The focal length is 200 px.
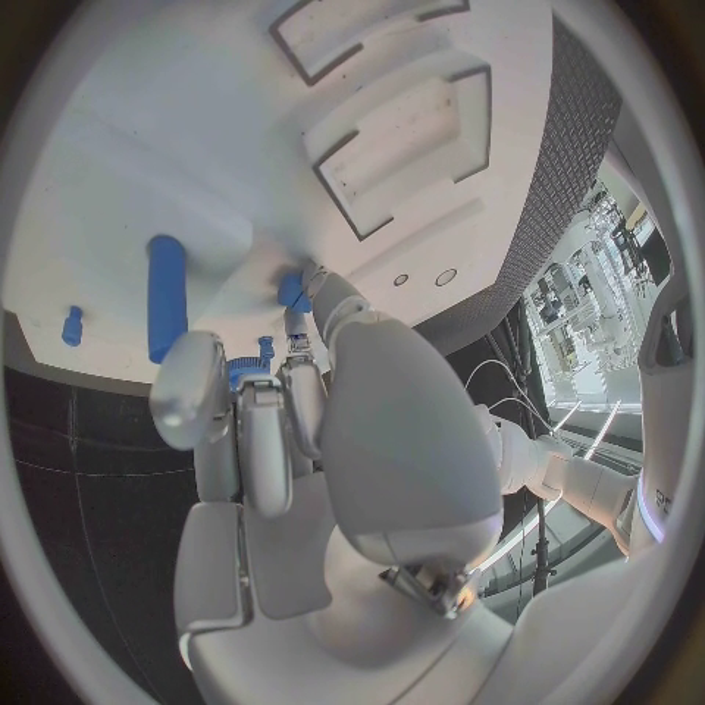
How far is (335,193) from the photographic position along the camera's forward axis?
64mm

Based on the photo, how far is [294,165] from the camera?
66mm

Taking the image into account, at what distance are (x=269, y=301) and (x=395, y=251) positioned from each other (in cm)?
9.3

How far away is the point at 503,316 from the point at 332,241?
49.2 cm

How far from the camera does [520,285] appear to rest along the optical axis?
0.824 feet

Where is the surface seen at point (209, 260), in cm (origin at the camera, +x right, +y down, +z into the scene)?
(-6.2, -3.4, 7.4)

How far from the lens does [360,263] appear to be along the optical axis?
131mm

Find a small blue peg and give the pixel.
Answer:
(71, 328)

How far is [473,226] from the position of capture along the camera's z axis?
0.117m

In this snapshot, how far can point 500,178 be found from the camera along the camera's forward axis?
0.084 metres

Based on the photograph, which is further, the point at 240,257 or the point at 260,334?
the point at 260,334

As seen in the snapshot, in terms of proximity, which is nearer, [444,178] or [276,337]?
[444,178]

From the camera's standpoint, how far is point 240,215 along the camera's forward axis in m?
0.074

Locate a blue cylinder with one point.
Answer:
(165, 298)

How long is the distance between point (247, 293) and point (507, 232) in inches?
8.62

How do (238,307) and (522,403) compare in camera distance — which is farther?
(522,403)

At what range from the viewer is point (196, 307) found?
0.097m

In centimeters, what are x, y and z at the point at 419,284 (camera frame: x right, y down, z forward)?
(6.4, -4.7, 16.1)
